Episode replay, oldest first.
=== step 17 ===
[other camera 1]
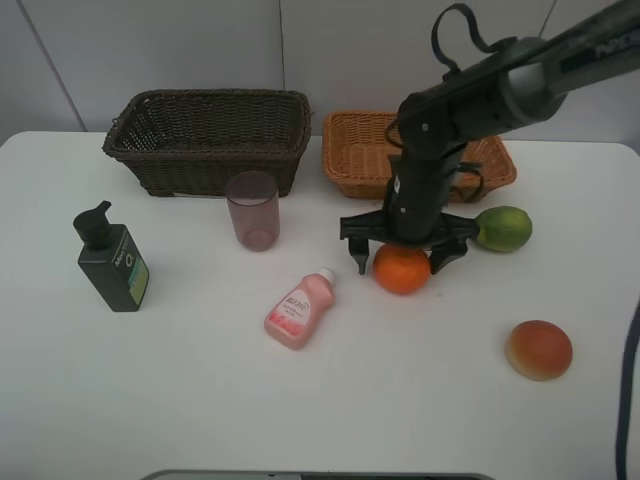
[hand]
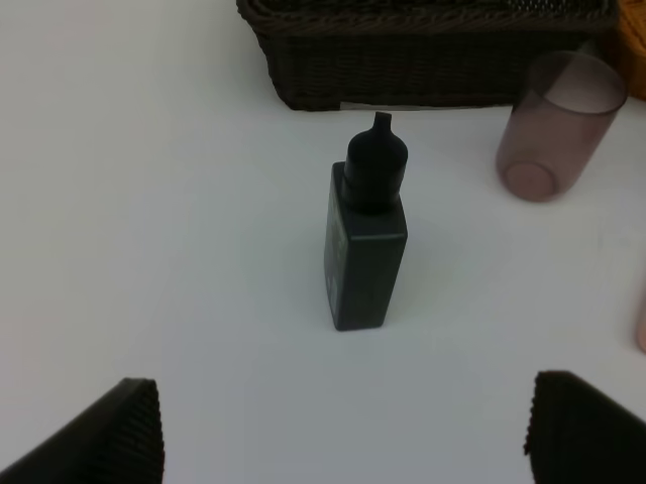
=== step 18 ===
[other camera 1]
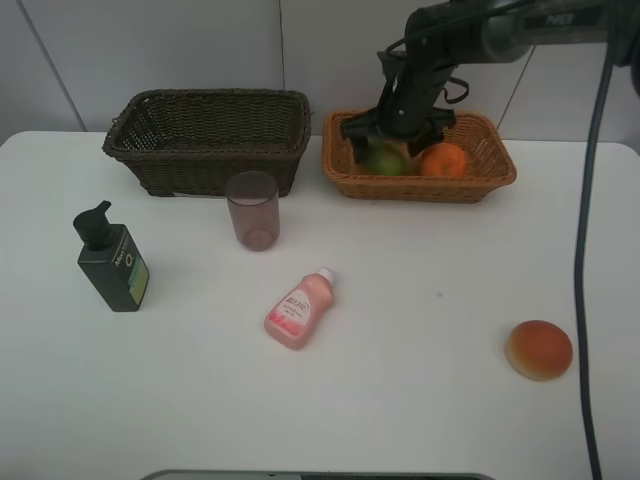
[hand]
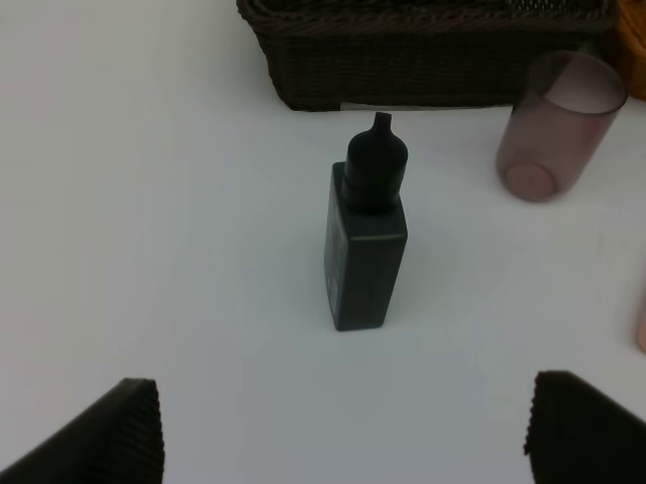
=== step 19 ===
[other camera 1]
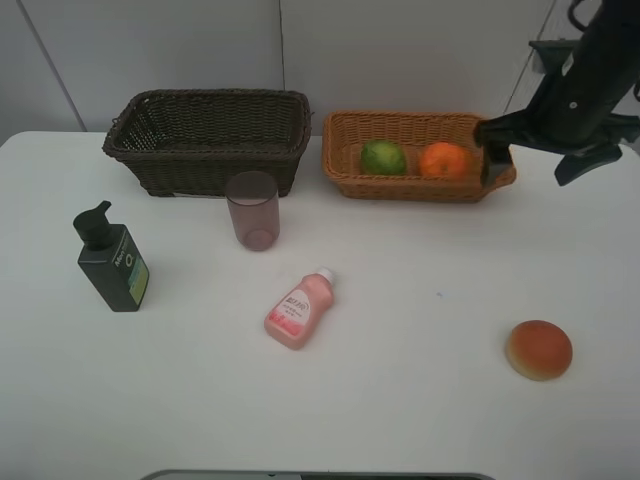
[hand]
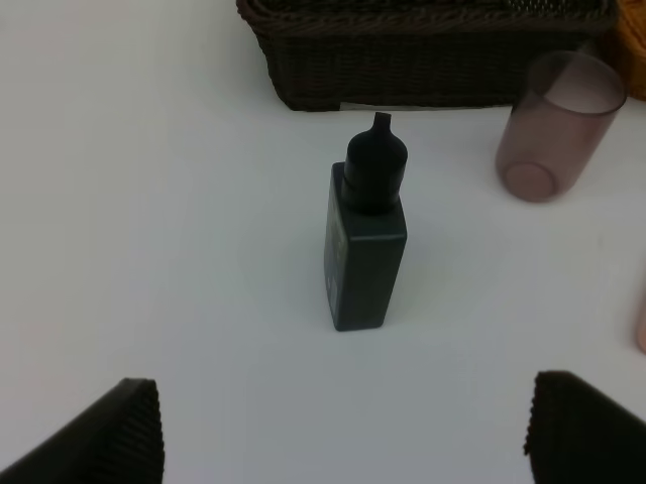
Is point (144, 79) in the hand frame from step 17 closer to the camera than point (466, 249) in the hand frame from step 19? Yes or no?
No.
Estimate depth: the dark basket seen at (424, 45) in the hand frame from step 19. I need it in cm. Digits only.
48.1
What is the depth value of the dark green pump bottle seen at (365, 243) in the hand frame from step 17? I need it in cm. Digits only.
33.1
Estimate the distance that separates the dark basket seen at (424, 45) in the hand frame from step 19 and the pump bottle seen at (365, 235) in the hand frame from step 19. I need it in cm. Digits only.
22.0
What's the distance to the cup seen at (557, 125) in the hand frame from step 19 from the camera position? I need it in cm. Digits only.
42.7
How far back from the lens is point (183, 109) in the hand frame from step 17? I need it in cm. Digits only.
53.8
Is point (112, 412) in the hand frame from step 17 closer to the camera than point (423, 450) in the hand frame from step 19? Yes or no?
Yes.
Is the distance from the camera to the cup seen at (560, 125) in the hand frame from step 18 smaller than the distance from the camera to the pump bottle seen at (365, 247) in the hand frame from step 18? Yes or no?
No.
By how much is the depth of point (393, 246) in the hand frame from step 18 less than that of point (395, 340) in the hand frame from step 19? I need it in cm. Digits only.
7.6
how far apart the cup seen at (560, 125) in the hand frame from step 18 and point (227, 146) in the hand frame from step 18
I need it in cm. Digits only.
26.0
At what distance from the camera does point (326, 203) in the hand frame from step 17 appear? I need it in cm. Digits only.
48.2
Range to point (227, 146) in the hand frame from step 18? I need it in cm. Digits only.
51.4
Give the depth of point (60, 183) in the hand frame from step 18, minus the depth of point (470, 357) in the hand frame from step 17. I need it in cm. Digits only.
7.1
